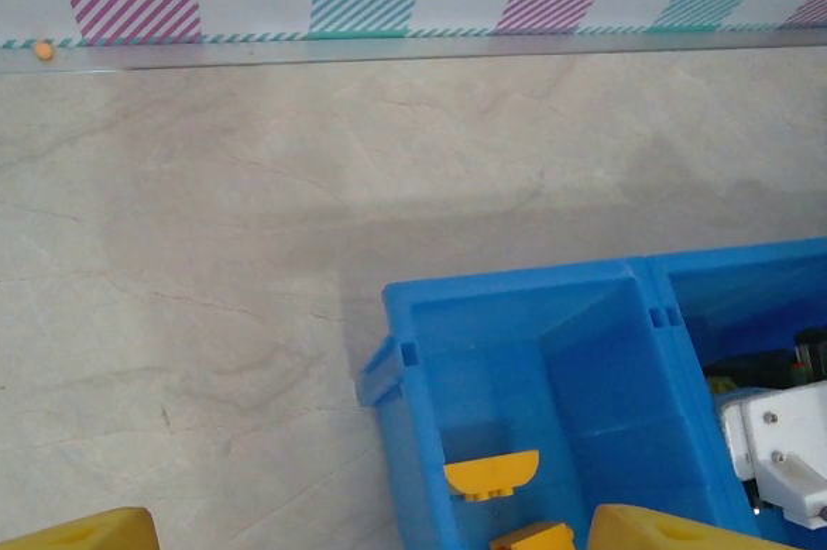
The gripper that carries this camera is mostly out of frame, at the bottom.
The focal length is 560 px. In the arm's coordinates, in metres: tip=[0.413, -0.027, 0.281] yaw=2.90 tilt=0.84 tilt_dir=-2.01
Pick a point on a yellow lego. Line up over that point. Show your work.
Yellow lego: pixel (486, 477)
Going straight down, the gripper lands at: (278, 537)
Gap right in the image ≈ 0.119 m
Gap up in the image ≈ 0.032 m
Image right, in the arm's axes = (cos(yaw), sin(yaw)) = (cos(2.90), sin(2.90)) = (-0.971, 0.239)
Image up, in the arm's axes = (-sin(yaw), cos(yaw)) = (-0.239, -0.971)
Move = gap right × image right + gap up × image up = 0.119 × (-0.971, 0.239) + 0.032 × (-0.239, -0.971) = (-0.123, -0.003) m
New position = tip + move = (0.413, -0.027) + (-0.123, -0.003) = (0.290, -0.030) m
Length of the move = √((-0.123)² + (-0.003)²) = 0.123 m
Lined up already (within 0.02 m)? 0.123 ≥ 0.02, so no
